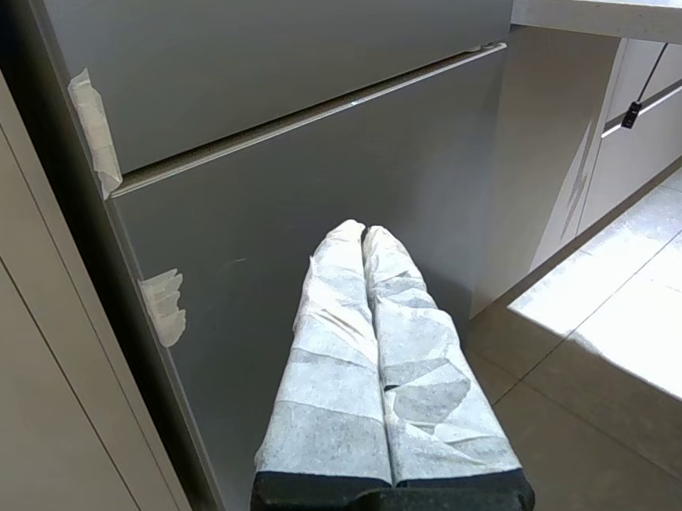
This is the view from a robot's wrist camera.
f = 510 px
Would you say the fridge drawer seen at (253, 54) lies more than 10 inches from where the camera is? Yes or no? yes
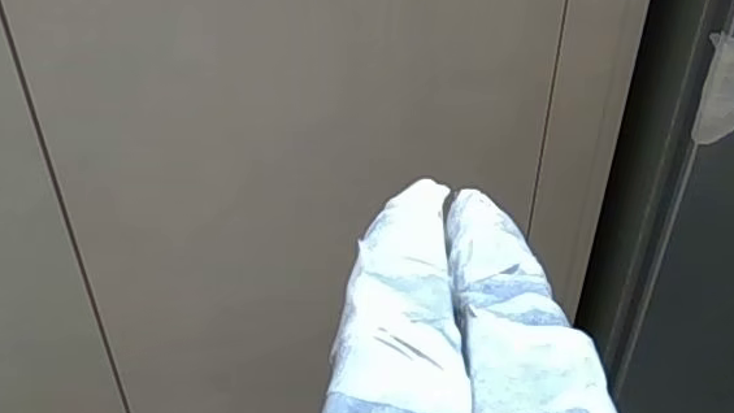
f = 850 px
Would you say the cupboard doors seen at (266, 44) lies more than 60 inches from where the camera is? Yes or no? no
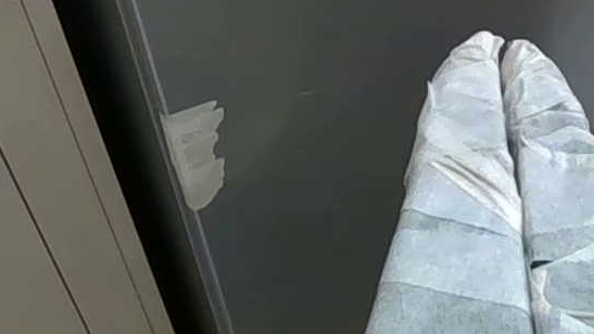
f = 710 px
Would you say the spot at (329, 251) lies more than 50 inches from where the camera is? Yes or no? no
